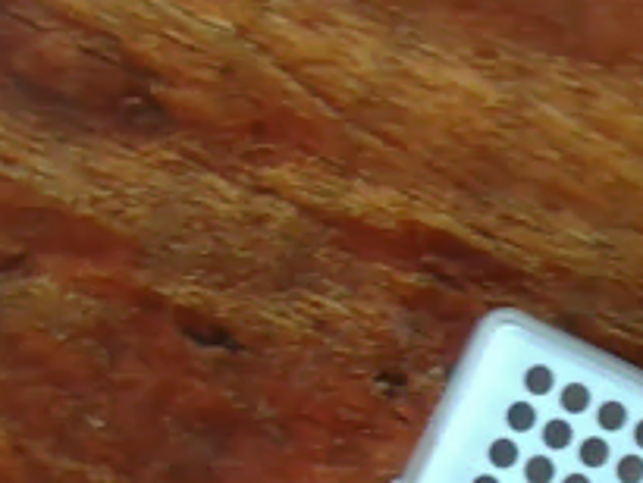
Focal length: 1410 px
How far from the camera would you say the spot at pixel <443, 136> is? I need it in cm. Use a full sentence. Answer: From where the picture was taken, the spot at pixel <443, 136> is about 42.3 centimeters away.
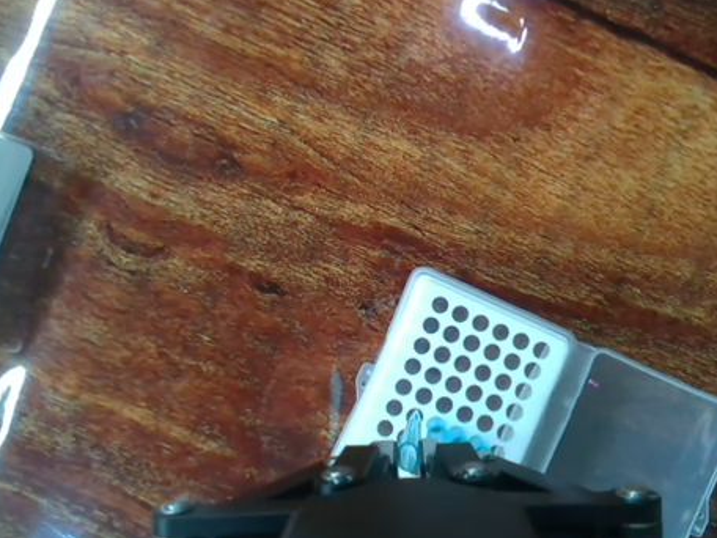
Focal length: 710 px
How far from the camera would you say the spot at pixel <408, 148> is? I need it in cm. Use a full sentence. Answer: From where the picture was taken, the spot at pixel <408, 148> is about 39.2 centimeters away.
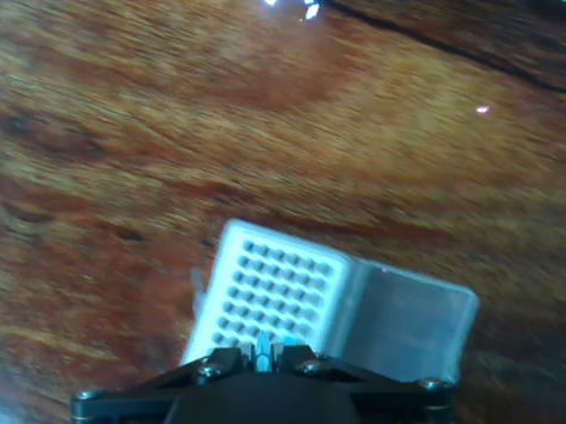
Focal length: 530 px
How far from the camera would you say the spot at pixel <46, 306> is? I need it in cm. Use a full sentence. Answer: From where the picture was taken, the spot at pixel <46, 306> is about 39.3 centimeters away.
